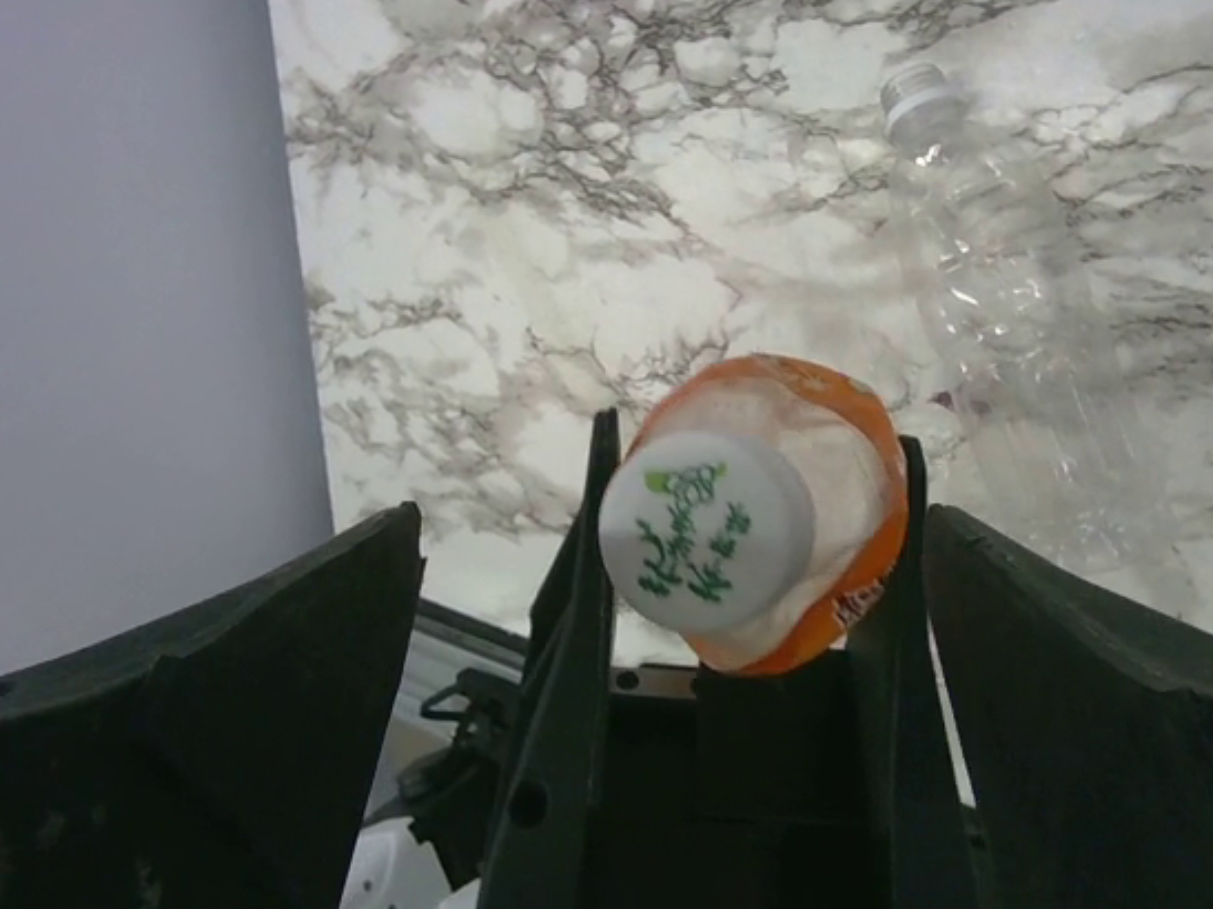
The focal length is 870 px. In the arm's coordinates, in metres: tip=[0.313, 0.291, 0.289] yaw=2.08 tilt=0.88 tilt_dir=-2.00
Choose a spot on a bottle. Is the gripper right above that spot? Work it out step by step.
Bottle: pixel (752, 517)
Where the gripper would land: (1066, 356)
Offset right in the image: about 0.026 m, after correcting for the viewing angle (in raw pixels, the point is left of the landing spot)
Offset up in the image: about 0.011 m, after correcting for the viewing angle (in raw pixels, the point is below the landing spot)
Image right, in the arm's axes = (cos(yaw), sin(yaw)) = (cos(2.08), sin(2.08)) = (-0.487, 0.873)
Image up, in the arm's axes = (-sin(yaw), cos(yaw)) = (-0.873, -0.487)
Move = offset right * image right + offset up * image up = 0.026 * (-0.487, 0.873) + 0.011 * (-0.873, -0.487) = (-0.022, 0.017) m
Target = tip + move = (0.313, 0.291) + (-0.022, 0.017) = (0.291, 0.308) m
Distance to move = sqrt((-0.022)^2 + 0.017^2) = 0.028 m
Lined up (within 0.02 m)? 0.028 >= 0.02, so no
